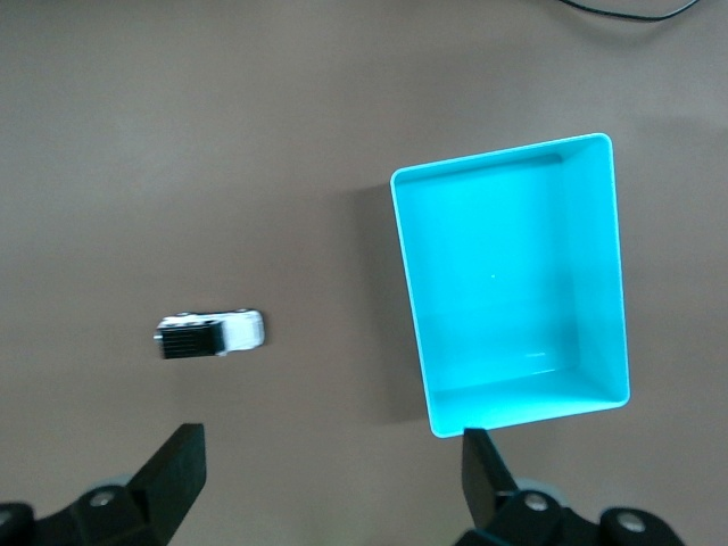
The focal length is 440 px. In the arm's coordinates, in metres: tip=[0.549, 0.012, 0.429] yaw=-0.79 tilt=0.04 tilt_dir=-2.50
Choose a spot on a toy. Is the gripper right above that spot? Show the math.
Toy: at (212, 334)
Going straight down, the gripper lands at: (356, 268)
Gap right in the picture ≈ -0.186 m
Gap up in the picture ≈ -0.075 m
Picture right, in the arm's axes = (cos(yaw), sin(yaw)) = (cos(-0.79), sin(-0.79)) = (0.704, -0.710)
Picture up, in the arm's axes = (-sin(yaw), cos(yaw)) = (0.710, 0.704)
Move = gap right × picture right + gap up × picture up = -0.186 × (0.704, -0.710) + (-0.075) × (0.710, 0.704) = (-0.184, 0.079) m
New position = tip + move = (0.549, 0.012) + (-0.184, 0.079) = (0.365, 0.091) m
Distance to move = √((-0.184)² + 0.079²) = 0.200 m
Lined up (within 0.02 m)? 0.200 ≥ 0.02, so no
